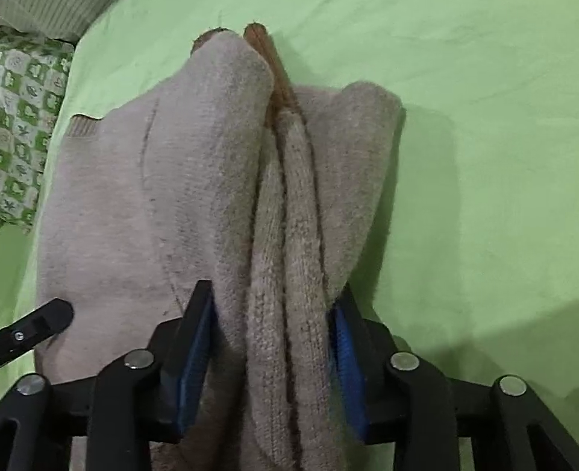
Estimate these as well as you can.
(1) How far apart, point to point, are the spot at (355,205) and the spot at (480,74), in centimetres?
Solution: 7
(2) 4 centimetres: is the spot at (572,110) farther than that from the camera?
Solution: Yes
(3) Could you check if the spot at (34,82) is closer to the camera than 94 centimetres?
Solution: Yes
